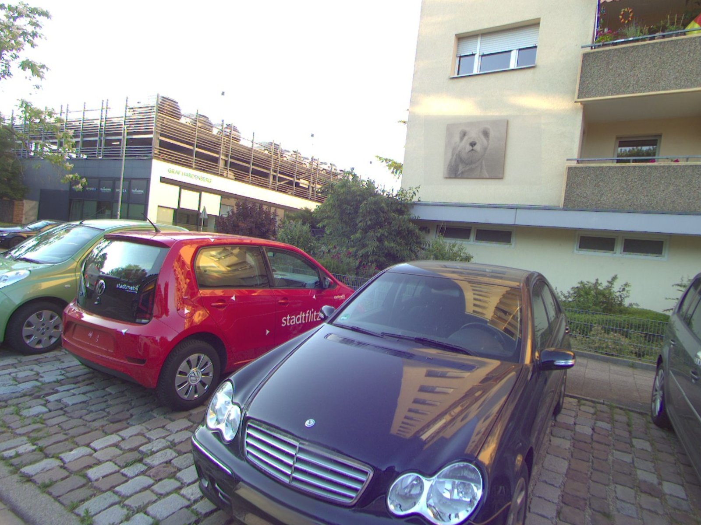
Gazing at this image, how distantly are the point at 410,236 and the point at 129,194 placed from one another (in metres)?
23.3

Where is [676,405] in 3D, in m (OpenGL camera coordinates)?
(2.87, -1.21, -3.76)

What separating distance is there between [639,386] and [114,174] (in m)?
32.0

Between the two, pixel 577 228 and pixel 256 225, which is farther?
pixel 256 225

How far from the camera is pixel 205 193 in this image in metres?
31.3

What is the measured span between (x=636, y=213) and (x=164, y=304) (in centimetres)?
1029

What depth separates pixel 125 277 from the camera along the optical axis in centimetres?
372

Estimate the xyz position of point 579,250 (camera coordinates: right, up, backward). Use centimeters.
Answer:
(593, 29, -1118)

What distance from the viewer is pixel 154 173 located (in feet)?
91.6

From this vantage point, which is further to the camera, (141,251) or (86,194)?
(86,194)

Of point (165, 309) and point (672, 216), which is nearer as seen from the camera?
point (165, 309)

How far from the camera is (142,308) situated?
11.8 ft

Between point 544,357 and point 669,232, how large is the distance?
29.6 ft

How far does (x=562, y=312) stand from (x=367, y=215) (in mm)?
8642

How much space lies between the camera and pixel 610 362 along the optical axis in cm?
682

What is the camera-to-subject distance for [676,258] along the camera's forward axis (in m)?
10.0

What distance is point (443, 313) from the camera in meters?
4.89

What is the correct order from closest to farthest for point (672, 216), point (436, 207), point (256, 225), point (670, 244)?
point (672, 216), point (670, 244), point (436, 207), point (256, 225)

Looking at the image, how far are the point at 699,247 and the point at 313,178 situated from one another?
34.3m

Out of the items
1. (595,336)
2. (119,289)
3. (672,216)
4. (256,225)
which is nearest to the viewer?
(119,289)

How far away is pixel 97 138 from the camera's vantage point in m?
37.3

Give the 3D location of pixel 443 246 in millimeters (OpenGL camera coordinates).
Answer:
(2365, 392, -10995)

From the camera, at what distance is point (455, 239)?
13080 millimetres
